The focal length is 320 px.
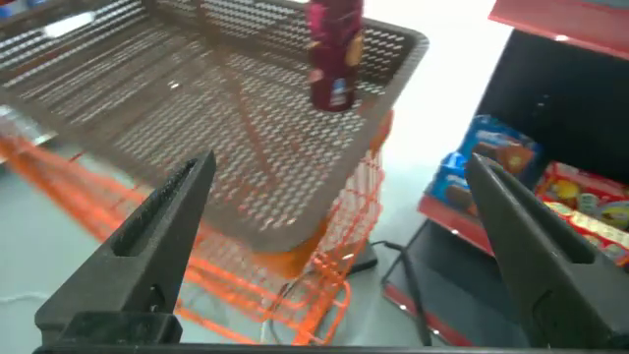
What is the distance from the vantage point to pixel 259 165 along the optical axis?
14.57 inches

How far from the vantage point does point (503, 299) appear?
0.872 metres

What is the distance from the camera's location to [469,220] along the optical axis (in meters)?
0.653

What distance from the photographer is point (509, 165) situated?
66.4 cm

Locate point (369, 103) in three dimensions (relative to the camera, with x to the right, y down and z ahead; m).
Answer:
(0.076, -0.106, 0.438)

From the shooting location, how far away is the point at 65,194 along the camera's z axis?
484mm

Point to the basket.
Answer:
(197, 128)

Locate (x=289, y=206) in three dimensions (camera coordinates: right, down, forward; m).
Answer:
(-0.025, 0.027, 0.336)

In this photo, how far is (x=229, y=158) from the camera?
380 millimetres

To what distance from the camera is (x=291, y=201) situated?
340 millimetres

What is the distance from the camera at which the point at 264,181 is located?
0.356 metres
